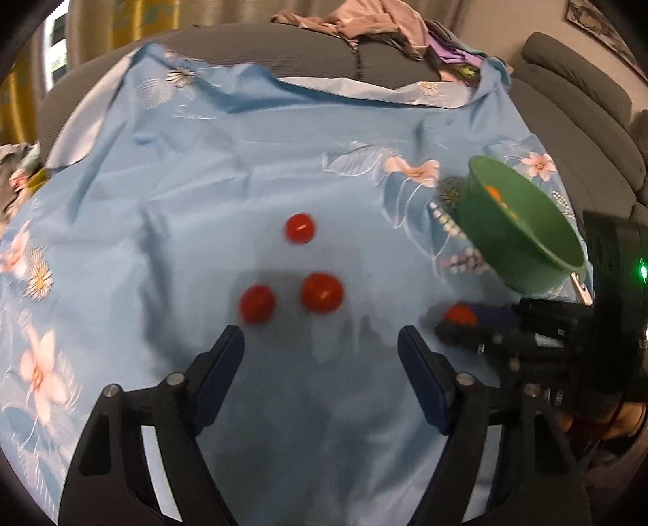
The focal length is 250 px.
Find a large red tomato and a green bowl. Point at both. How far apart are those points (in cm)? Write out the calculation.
Large red tomato: pixel (322, 291), depth ≈ 17.3 cm
Green bowl: pixel (521, 232), depth ≈ 17.6 cm
Offset across the image ≈ 19.0 cm
Depth offset = 17.6 − 17.3 = 0.3 cm
Straight-line distance = √(offset across the image² + depth offset²) = √(19.0² + 0.3²) = 19.0 cm
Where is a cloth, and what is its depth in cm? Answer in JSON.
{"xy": [133, 256], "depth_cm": 15.0}
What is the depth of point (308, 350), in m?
0.168
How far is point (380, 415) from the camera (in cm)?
14.2
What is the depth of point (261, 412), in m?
0.136
